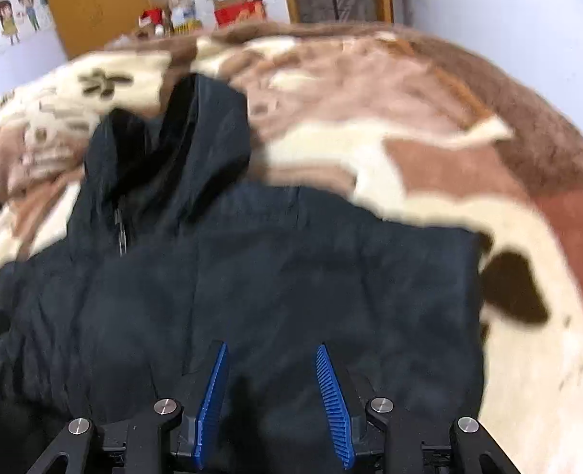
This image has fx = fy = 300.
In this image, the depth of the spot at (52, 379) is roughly 14.7 cm.
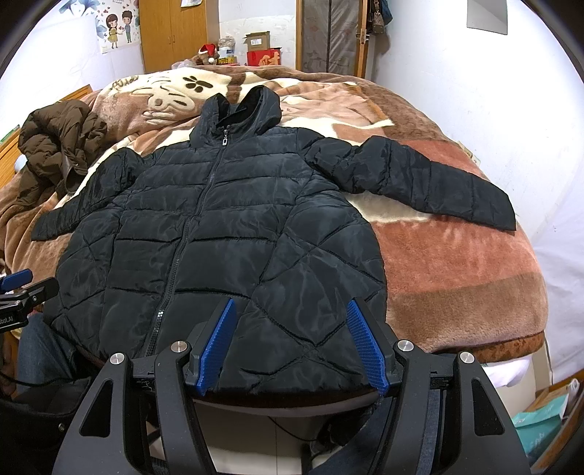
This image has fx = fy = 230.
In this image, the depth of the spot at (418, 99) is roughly 140.5 cm.
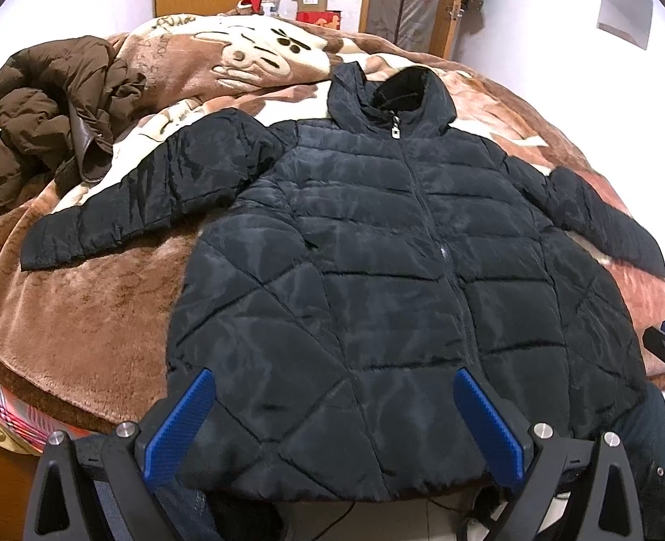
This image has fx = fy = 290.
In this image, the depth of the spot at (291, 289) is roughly 22.9 cm.
